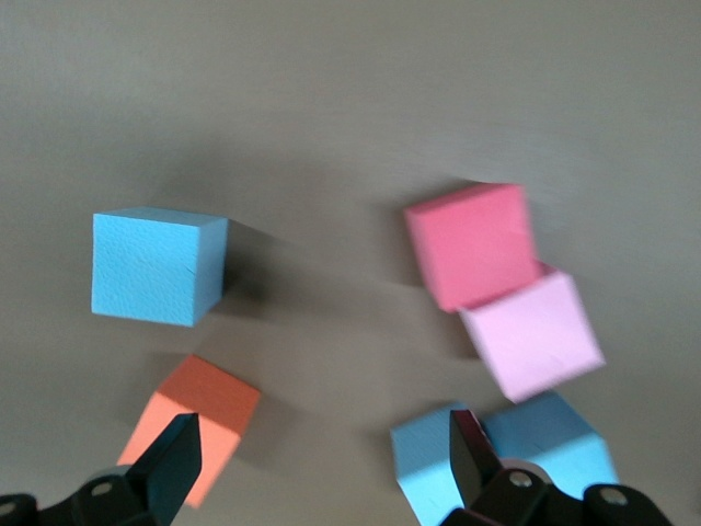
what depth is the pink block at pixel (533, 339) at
Approximately 25.4 cm
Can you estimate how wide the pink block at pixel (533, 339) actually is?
Approximately 6.5 cm
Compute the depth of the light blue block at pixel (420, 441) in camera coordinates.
Approximately 29.9 cm
